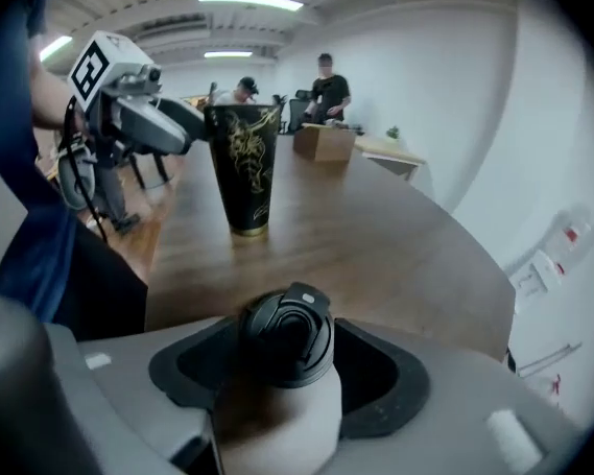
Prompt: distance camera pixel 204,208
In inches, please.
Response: 10.4 in, roughly.

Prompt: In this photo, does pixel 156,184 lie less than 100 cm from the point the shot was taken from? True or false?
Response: false

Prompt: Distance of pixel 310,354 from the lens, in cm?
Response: 9.6 cm.

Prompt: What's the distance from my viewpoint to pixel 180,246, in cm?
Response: I'd say 19.7 cm.

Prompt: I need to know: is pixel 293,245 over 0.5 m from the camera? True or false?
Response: false

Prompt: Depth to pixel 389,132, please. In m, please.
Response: About 1.441 m.

